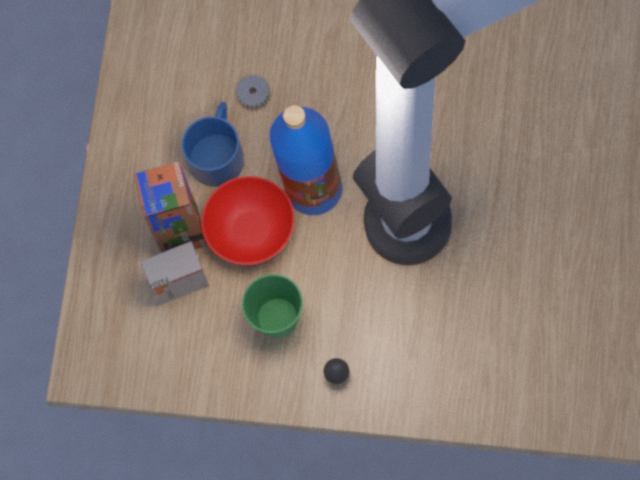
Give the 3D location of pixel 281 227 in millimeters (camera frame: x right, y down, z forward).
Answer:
(-59, -19, 3784)

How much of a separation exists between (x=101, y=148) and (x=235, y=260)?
29.7cm

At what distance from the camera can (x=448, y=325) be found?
3.73 m

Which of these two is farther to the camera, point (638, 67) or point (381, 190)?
point (638, 67)

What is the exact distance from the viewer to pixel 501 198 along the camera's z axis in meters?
3.78

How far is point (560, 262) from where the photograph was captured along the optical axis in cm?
374.0

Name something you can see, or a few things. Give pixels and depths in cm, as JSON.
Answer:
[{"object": "ball", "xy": [336, 371], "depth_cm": 367.7}, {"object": "bowl", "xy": [248, 220], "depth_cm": 380.2}]

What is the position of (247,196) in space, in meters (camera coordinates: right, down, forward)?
(-0.111, -0.067, 3.802)

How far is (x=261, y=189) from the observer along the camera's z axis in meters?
3.79

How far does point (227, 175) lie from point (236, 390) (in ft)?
1.09

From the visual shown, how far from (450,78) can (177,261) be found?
523 millimetres

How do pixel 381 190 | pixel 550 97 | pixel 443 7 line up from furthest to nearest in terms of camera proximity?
pixel 550 97 → pixel 381 190 → pixel 443 7

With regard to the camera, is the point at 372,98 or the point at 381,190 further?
the point at 372,98

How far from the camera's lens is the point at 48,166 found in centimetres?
476.7

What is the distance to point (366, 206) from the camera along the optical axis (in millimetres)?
3761

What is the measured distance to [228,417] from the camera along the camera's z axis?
12.172ft

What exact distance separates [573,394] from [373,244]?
14.78 inches

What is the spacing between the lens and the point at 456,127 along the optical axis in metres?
3.82
